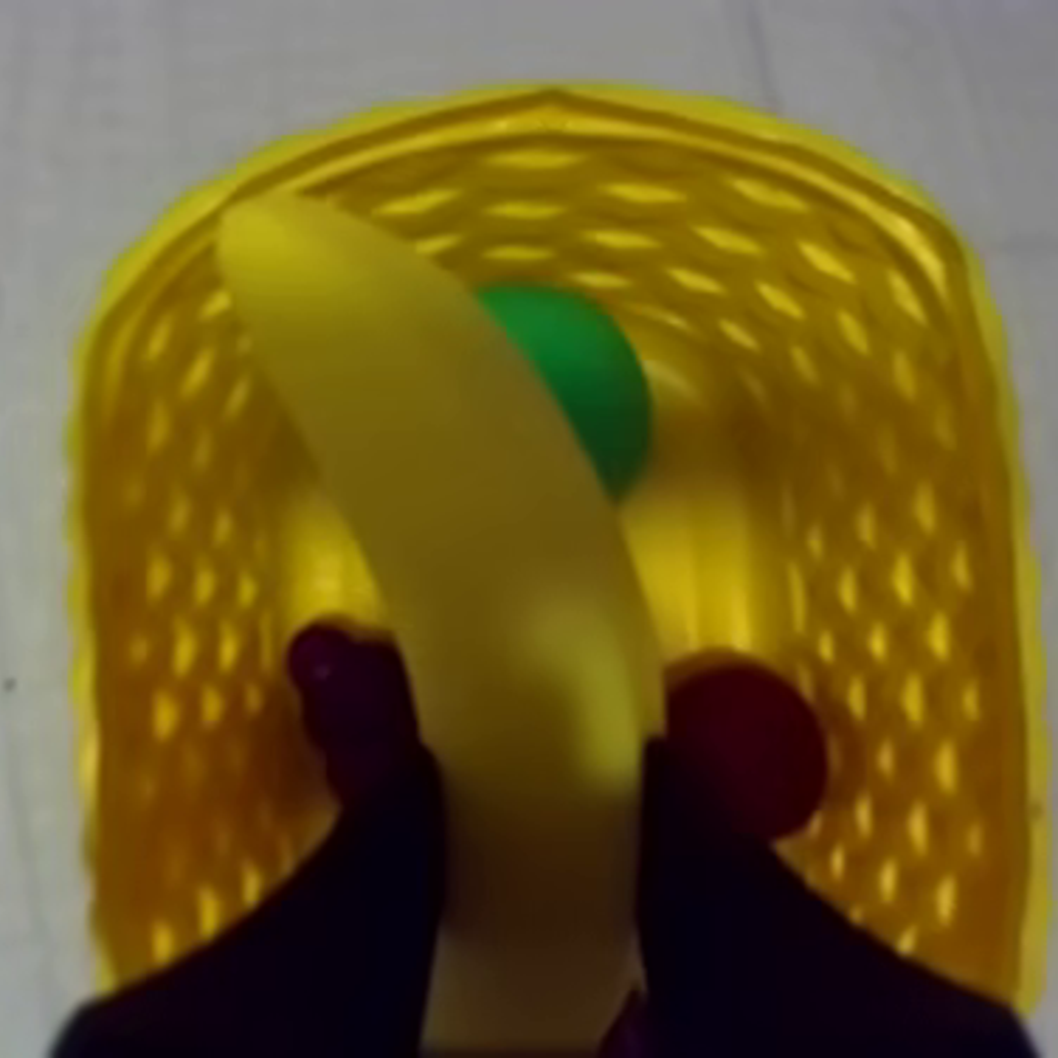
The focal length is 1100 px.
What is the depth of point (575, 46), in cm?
30.8
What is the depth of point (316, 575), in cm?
25.4
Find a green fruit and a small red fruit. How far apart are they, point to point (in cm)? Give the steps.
Green fruit: pixel (586, 375), depth ≈ 23.4 cm
Small red fruit: pixel (752, 738), depth ≈ 24.7 cm
Difference across the image ≈ 9.0 cm
Depth difference = 24.7 − 23.4 = 1.3 cm
Distance = √(difference across the image² + depth difference²) = √(9.0² + 1.3²) = 9.1 cm
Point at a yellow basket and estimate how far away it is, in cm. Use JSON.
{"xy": [960, 398], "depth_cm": 20.7}
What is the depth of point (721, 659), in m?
0.263
